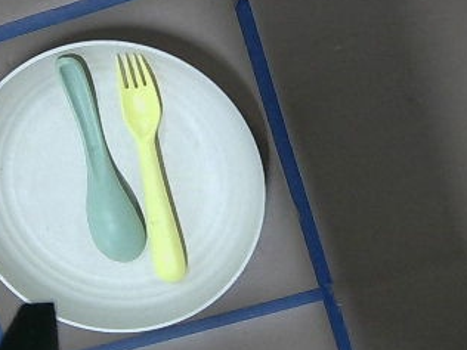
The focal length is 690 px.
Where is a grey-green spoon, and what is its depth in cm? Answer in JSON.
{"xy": [114, 220], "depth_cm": 46.8}
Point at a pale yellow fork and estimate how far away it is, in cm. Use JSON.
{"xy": [141, 104], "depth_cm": 45.1}
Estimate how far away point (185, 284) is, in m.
0.484
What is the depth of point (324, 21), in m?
0.443
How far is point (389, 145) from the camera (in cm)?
46.0
